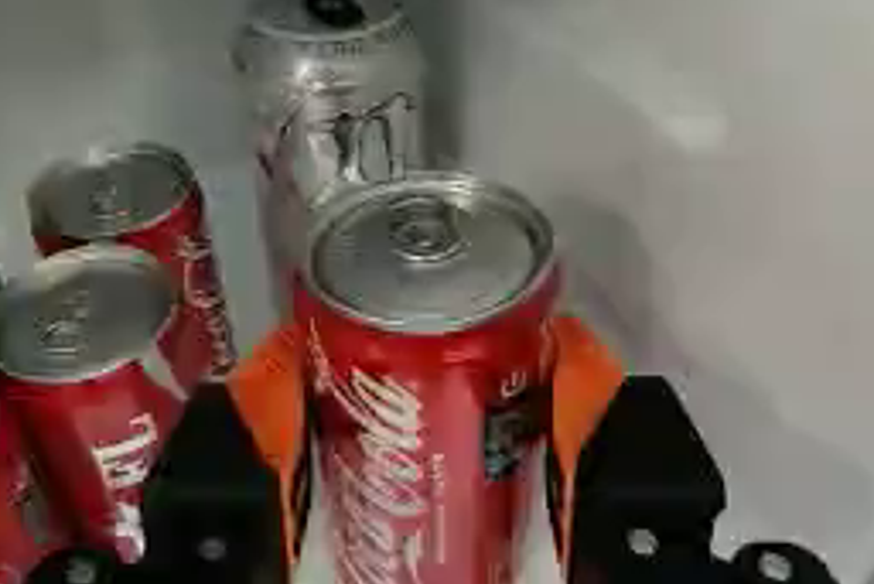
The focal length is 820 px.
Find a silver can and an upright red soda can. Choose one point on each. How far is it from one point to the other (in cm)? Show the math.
Silver can: at (329, 90), depth ≈ 25.8 cm
Upright red soda can: at (418, 500), depth ≈ 15.7 cm
Gap across the image ≈ 9.8 cm
Depth gap = 25.8 − 15.7 = 10.1 cm
Total distance = √(gap across the image² + depth gap²) = √(9.8² + 10.1²) = 14.1 cm
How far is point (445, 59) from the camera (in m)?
0.292
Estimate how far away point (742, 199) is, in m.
0.184
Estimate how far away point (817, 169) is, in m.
0.163
